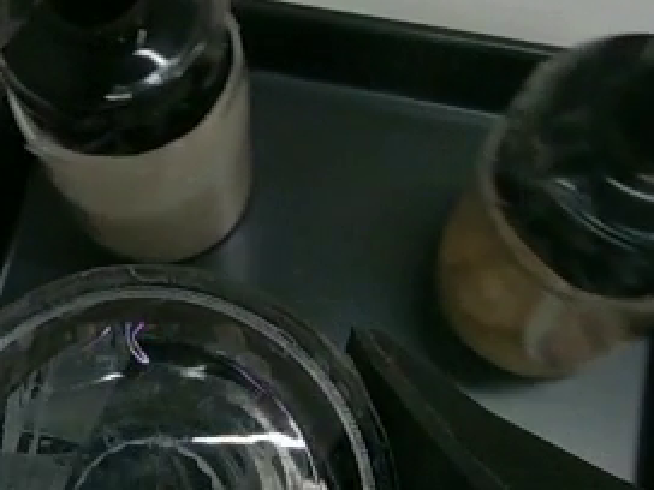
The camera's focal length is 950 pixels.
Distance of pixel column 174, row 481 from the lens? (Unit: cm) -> 10.8
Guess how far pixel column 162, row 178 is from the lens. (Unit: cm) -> 24.9
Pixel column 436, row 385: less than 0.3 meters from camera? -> Yep
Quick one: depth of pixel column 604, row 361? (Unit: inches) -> 12.3
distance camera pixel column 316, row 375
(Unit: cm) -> 11.6
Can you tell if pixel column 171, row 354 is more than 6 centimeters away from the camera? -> Yep
